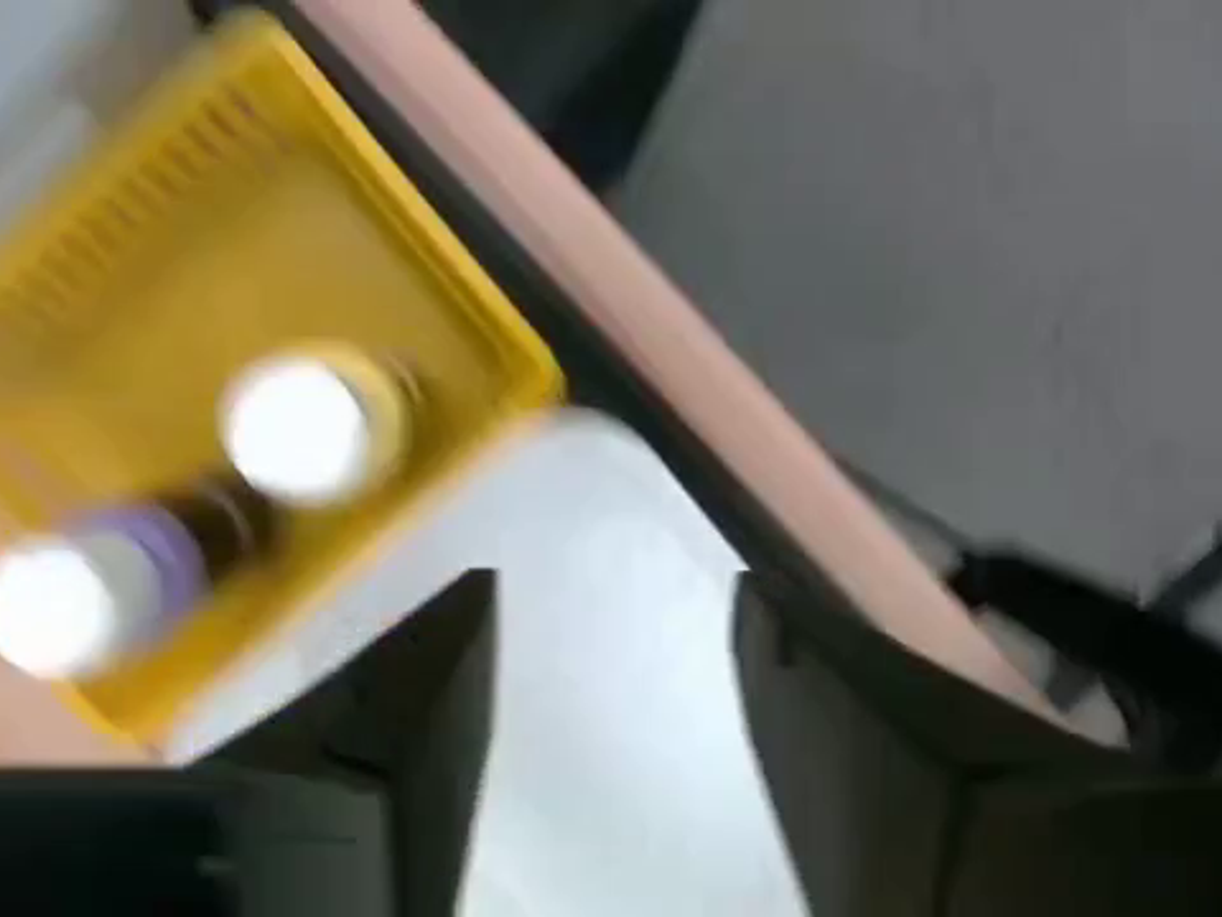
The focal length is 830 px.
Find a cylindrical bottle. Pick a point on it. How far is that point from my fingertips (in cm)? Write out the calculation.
Where the fingertips would meet: at (620, 601), depth ≈ 10.9 cm
Cylindrical bottle: at (85, 594), depth ≈ 16.3 cm
Forward = object depth - fingertip depth = 16.3 - 10.9 = 5.4 cm
Right of the fingertips ≈ -10.1 cm
Down from the fingertips ≈ 0.8 cm
Distance = sqrt(forward^2 + right^2 + down^2) = sqrt(5.4^2 + (-10.1)^2 + 0.8^2) = 11.5 cm
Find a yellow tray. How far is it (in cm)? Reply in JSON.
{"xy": [238, 238], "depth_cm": 25.0}
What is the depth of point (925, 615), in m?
0.266
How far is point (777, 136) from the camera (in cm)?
109.0
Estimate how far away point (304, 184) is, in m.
0.247
